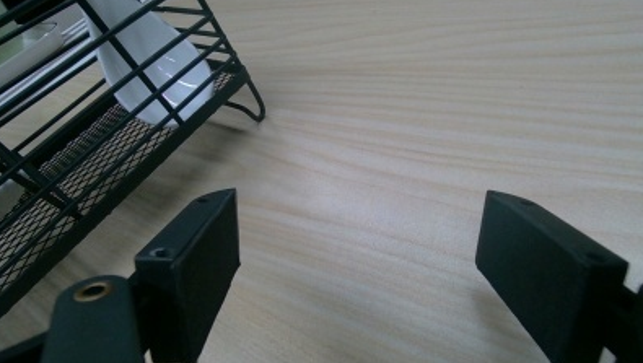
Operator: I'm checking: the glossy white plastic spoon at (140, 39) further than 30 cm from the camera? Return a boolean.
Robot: False
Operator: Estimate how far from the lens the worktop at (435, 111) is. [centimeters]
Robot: 16.4 cm.
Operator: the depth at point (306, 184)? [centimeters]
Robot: 16.0 cm.
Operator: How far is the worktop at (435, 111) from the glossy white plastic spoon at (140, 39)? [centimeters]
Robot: 14.1 cm.
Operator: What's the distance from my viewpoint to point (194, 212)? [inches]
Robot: 3.0 in.
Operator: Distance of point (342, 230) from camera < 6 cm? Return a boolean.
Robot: False
